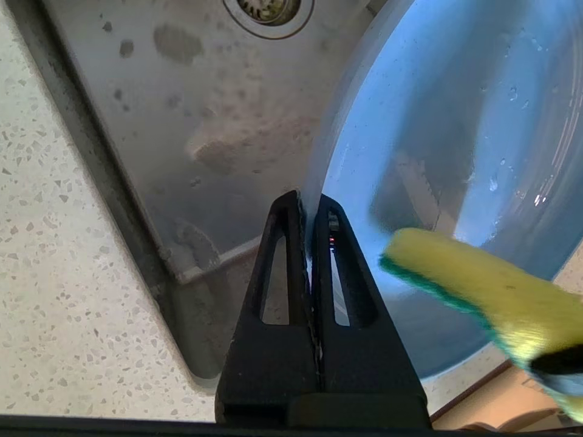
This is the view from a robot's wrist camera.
[INFO] point (174,59) z distance from camera: 417 mm
[INFO] lens-to-point (570,148) distance: 219 mm
[INFO] point (259,66) z distance from camera: 458 mm
